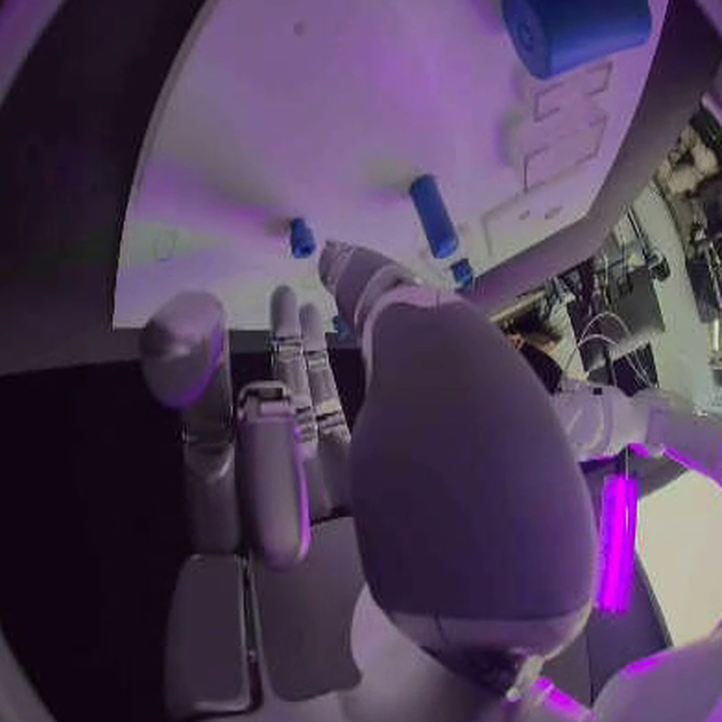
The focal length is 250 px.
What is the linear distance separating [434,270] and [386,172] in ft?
0.535

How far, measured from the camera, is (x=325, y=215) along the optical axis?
0.133 m

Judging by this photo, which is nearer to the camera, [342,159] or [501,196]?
[342,159]

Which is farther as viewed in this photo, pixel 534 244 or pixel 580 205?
pixel 534 244

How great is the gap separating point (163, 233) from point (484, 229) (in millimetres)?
253

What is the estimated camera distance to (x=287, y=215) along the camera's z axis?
121mm

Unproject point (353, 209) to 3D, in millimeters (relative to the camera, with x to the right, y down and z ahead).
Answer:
(-5, -72, 137)

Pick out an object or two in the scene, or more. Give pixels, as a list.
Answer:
- board (346, 74)

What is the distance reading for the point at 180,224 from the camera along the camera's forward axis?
0.095 metres

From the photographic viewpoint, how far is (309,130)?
85 mm

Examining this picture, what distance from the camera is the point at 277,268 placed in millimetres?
164

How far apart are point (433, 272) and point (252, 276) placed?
0.195 metres

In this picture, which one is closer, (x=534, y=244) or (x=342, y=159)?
(x=342, y=159)

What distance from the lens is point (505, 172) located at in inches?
5.71

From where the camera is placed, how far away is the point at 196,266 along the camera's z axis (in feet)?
0.410

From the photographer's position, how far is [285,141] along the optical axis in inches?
3.33

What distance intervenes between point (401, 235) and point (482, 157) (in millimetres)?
76

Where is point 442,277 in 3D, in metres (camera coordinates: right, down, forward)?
(0.101, -0.084, 0.293)
